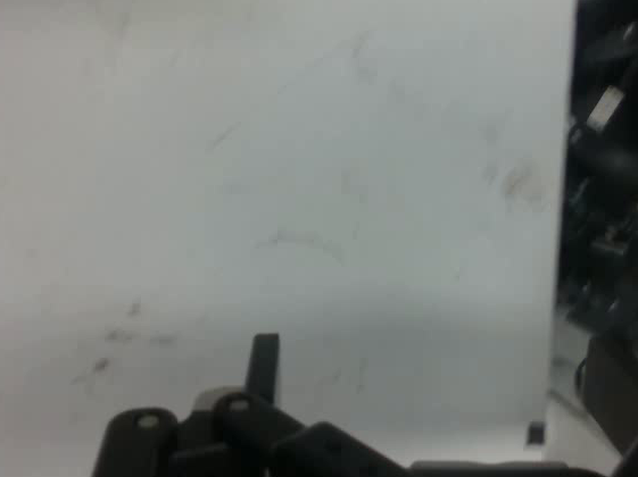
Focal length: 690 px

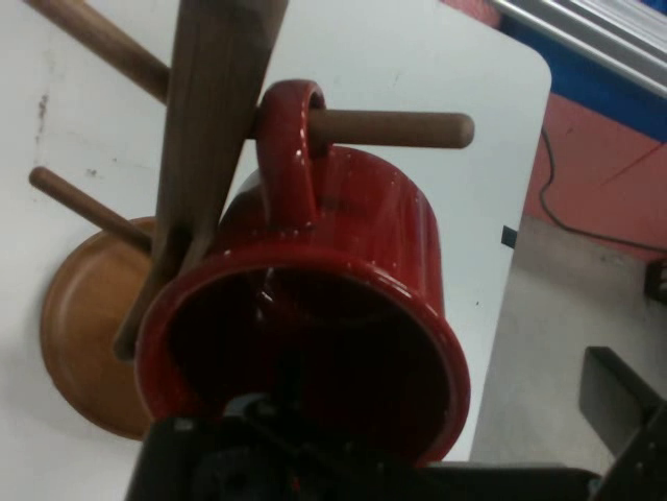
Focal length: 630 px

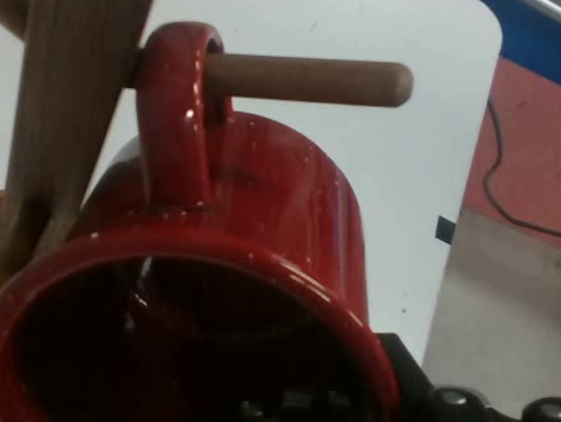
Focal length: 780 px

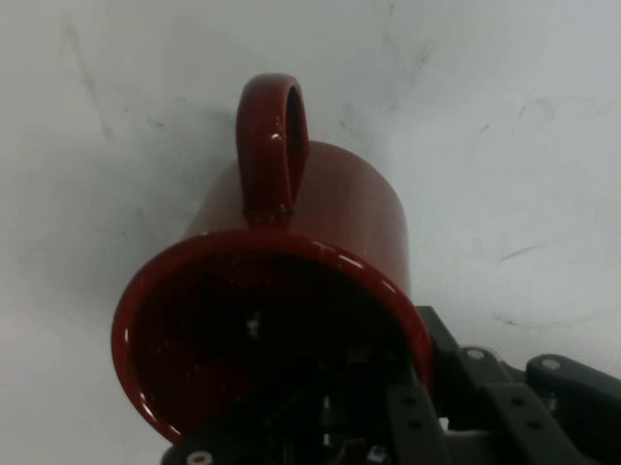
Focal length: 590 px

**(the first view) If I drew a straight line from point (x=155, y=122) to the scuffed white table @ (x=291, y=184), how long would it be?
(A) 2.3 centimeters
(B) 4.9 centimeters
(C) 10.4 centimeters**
C

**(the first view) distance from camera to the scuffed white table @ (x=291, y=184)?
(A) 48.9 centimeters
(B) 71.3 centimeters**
A

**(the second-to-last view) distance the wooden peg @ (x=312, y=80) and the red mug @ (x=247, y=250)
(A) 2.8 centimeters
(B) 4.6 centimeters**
B

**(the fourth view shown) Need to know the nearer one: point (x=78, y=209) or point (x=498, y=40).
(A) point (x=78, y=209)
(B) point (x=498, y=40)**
B

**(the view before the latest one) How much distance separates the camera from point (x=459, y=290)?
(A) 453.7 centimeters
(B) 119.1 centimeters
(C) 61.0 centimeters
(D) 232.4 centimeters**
B

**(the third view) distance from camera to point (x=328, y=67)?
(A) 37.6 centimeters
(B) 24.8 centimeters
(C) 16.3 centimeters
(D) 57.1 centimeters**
C

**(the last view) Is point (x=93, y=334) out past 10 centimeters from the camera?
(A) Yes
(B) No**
A

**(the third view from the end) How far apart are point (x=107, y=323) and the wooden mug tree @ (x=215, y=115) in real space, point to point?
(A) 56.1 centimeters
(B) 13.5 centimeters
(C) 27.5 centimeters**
C

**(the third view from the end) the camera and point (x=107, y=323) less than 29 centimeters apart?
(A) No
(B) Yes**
A

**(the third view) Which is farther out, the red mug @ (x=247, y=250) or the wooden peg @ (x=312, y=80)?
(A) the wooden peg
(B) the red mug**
A

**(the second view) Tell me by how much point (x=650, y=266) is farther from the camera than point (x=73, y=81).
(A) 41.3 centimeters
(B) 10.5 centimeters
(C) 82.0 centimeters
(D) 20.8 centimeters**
C

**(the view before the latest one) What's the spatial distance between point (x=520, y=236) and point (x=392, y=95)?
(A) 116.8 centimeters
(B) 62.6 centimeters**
A

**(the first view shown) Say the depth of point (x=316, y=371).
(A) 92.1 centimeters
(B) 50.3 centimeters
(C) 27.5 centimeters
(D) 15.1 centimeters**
B

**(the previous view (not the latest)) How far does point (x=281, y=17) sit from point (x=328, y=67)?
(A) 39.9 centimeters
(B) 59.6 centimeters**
A

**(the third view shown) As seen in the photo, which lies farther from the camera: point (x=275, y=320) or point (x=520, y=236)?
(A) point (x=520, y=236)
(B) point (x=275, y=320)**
A

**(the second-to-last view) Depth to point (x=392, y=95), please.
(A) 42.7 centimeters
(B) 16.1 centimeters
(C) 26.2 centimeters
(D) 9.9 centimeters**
B

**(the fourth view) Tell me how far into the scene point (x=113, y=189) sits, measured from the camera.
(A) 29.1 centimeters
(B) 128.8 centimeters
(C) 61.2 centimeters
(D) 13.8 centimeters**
A

